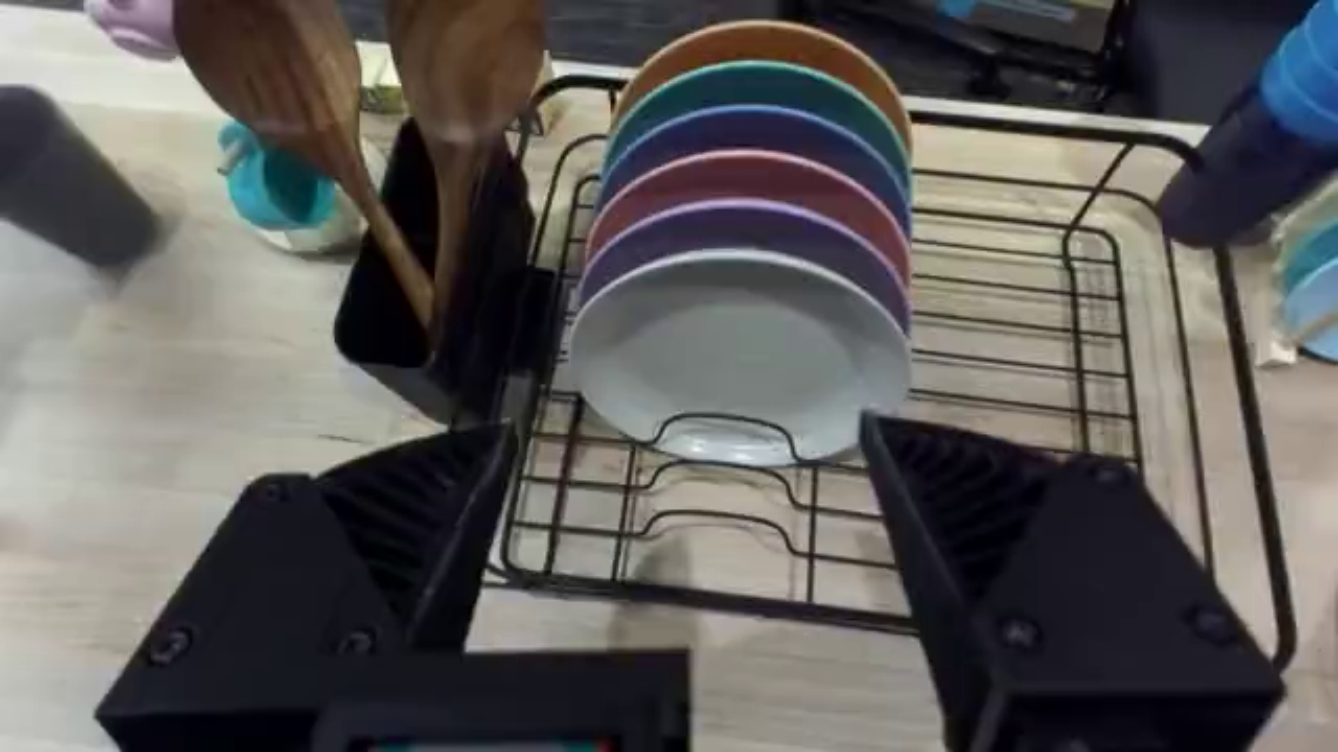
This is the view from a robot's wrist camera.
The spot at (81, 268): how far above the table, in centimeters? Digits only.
0.0
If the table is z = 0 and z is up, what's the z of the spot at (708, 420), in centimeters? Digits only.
3.0
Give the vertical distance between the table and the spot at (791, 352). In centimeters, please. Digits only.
8.7
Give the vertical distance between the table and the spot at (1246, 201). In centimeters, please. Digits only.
5.9
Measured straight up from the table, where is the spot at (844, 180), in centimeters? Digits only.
16.1
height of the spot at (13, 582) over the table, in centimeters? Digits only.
0.0
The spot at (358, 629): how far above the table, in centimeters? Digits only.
35.7
